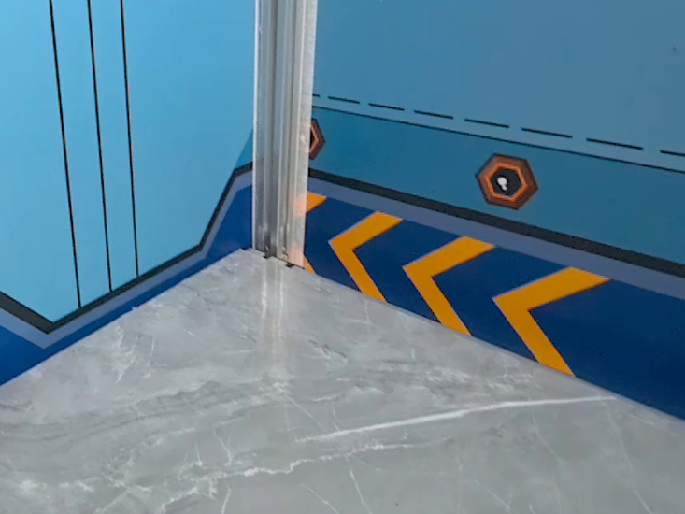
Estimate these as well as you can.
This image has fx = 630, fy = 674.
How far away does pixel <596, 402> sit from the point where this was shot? About 551 millimeters.
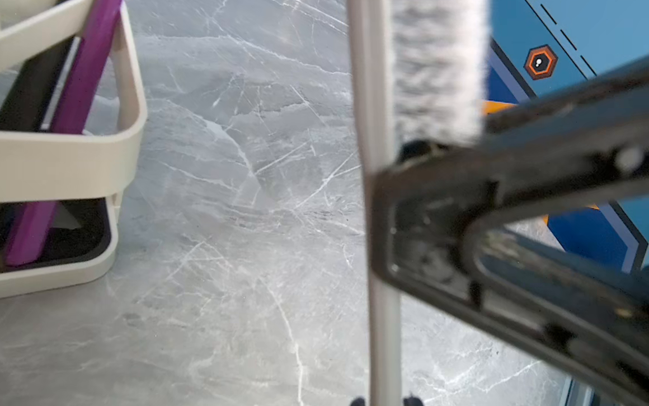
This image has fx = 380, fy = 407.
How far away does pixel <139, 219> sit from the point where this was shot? About 249 millimeters.
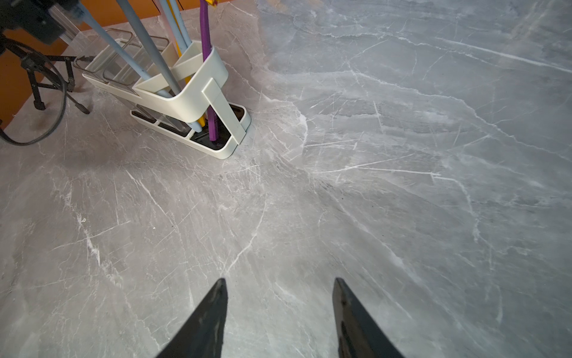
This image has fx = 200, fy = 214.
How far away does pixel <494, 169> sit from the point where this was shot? About 212 millimeters.
